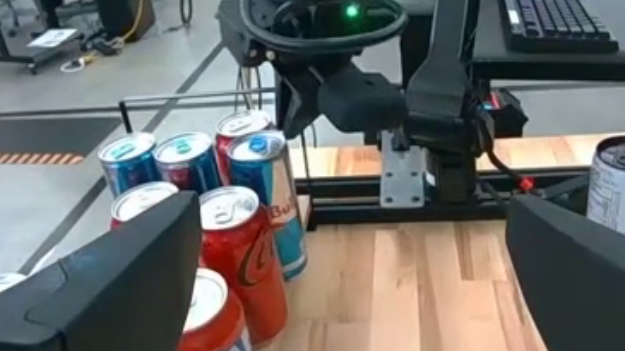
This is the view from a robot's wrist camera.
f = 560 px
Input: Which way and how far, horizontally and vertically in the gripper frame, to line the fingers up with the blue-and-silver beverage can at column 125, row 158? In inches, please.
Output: left: 6.7 in / down: 5.7 in
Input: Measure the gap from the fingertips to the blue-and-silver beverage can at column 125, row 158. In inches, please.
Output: 16.4 in
